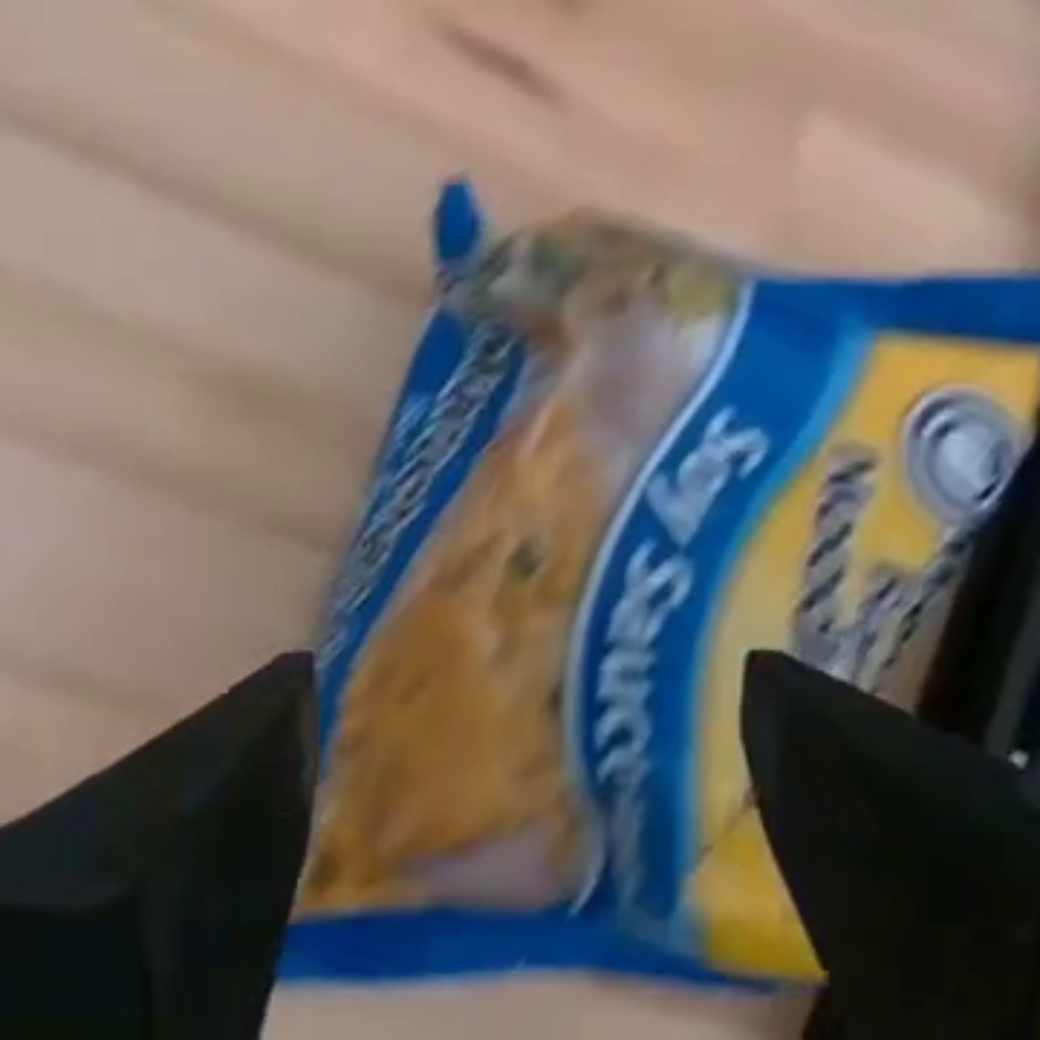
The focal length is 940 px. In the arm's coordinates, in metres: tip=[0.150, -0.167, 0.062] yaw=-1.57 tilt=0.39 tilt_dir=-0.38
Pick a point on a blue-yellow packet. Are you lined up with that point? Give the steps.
Blue-yellow packet: pixel (648, 579)
Going straight down, the gripper lands at: (498, 658)
Gap right in the image ~ 0.020 m
Gap up in the image ~ 0.012 m
Image right, in the arm's axes = (cos(yaw), sin(yaw)) = (cos(-1.57), sin(-1.57)) = (0.001, -1.000)
Image up, in the arm's axes = (-sin(yaw), cos(yaw)) = (1.000, 0.001)
Move = gap right * image right + gap up * image up = 0.020 * (0.001, -1.000) + 0.012 * (1.000, 0.001) = (0.012, -0.020) m
Goal = tip + move = (0.150, -0.167) + (0.012, -0.020) = (0.162, -0.187) m
Distance to move = sqrt(0.012**2 + (-0.020)**2) = 0.023 m
Lined up (within 0.02 m)? 0.023 >= 0.02, so no
